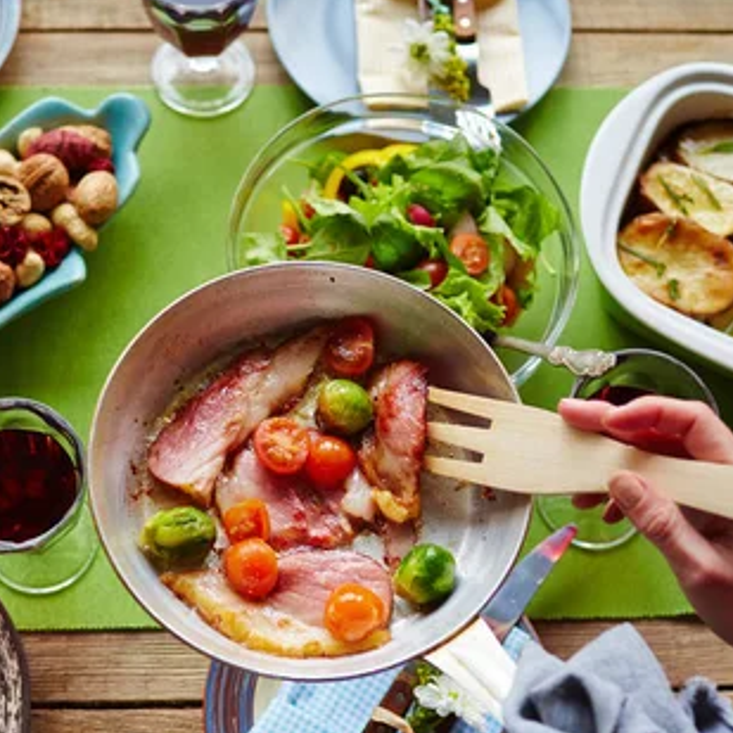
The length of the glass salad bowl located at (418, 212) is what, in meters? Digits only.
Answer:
0.231
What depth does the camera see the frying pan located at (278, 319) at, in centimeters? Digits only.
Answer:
103.8
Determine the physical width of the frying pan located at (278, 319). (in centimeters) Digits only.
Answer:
24.5
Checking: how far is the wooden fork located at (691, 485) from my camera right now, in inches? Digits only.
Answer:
35.5
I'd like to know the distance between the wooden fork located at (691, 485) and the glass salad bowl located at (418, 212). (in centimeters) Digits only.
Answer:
31.4
